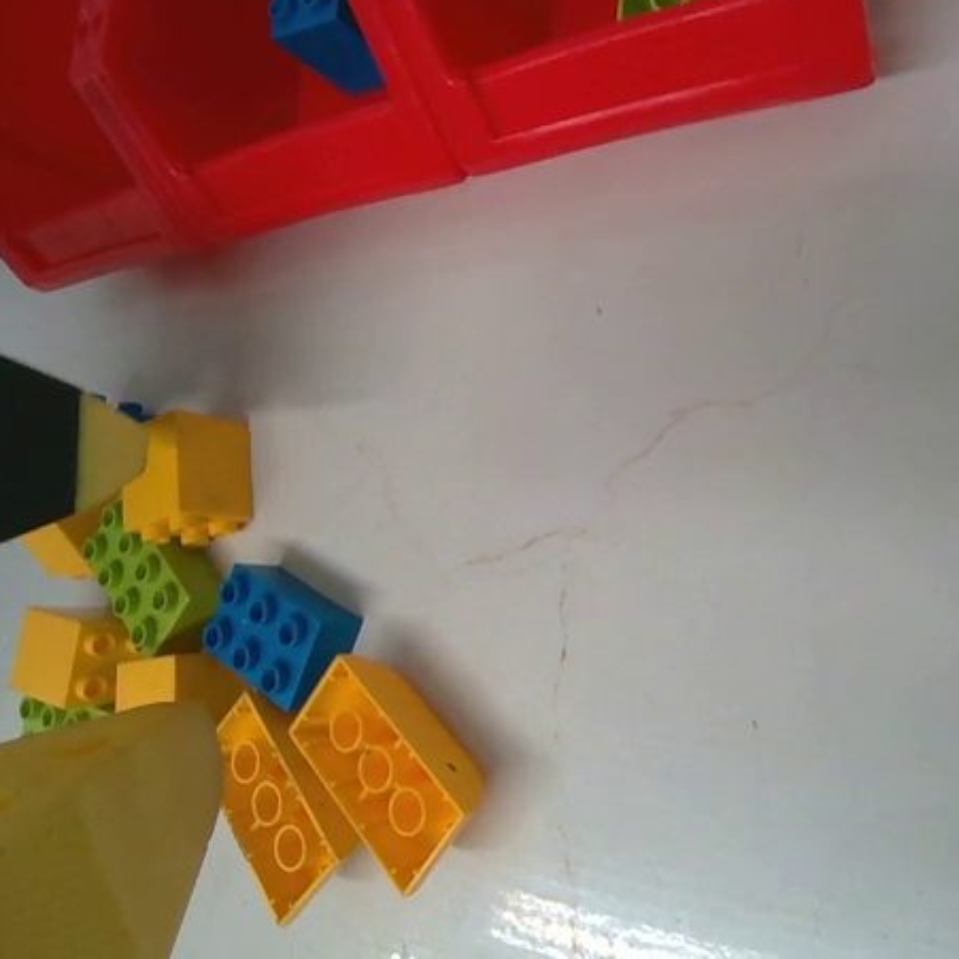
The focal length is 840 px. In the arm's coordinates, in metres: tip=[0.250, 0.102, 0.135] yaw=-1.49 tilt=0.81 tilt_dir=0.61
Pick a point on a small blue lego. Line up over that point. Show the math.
Small blue lego: at (313, 13)
Spot straight below the gripper: (854, 683)
Gap right in the image ≈ -0.157 m
Gap up in the image ≈ 0.214 m
Image right, in the arm's axes = (cos(yaw), sin(yaw)) = (cos(-1.49), sin(-1.49)) = (0.081, -0.997)
Image up, in the arm's axes = (-sin(yaw), cos(yaw)) = (0.997, 0.081)
Move = gap right × image right + gap up × image up = -0.157 × (0.081, -0.997) + 0.214 × (0.997, 0.081) = (0.201, 0.174) m
Goal = tip + move = (0.250, 0.102) + (0.201, 0.174) = (0.451, 0.276) m
Length of the move = √(0.201² + 0.174²) = 0.266 m
Lined up before moving (within 0.02 m)? 0.266 ≥ 0.02, so no
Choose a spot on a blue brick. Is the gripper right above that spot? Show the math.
Blue brick: at (275, 630)
Spot straight below the gripper: (854, 683)
Gap right in the image ≈ -0.176 m
Gap up in the image ≈ 0.011 m
Image right, in the arm's axes = (cos(yaw), sin(yaw)) = (cos(-1.49), sin(-1.49)) = (0.081, -0.997)
Image up, in the arm's axes = (-sin(yaw), cos(yaw)) = (0.997, 0.081)
Move = gap right × image right + gap up × image up = -0.176 × (0.081, -0.997) + 0.011 × (0.997, 0.081) = (-0.003, 0.176) m
Goal = tip + move = (0.250, 0.102) + (-0.003, 0.176) = (0.247, 0.278) m
Length of the move = √((-0.003)² + 0.176²) = 0.176 m
Lined up (within 0.02 m)? 0.176 ≥ 0.02, so no
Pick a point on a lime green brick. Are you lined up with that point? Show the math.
Lime green brick: at (162, 587)
Spot straight below the gripper: (854, 683)
Gap right in the image ≈ -0.238 m
Gap up in the image ≈ 0.025 m
Image right, in the arm's axes = (cos(yaw), sin(yaw)) = (cos(-1.49), sin(-1.49)) = (0.081, -0.997)
Image up, in the arm's axes = (-sin(yaw), cos(yaw)) = (0.997, 0.081)
Move = gap right × image right + gap up × image up = -0.238 × (0.081, -0.997) + 0.025 × (0.997, 0.081) = (0.006, 0.239) m
Goal = tip + move = (0.250, 0.102) + (0.006, 0.239) = (0.256, 0.341) m
Length of the move = √(0.006² + 0.239²) = 0.239 m
Lined up (within 0.02 m)? 0.239 ≥ 0.02, so no
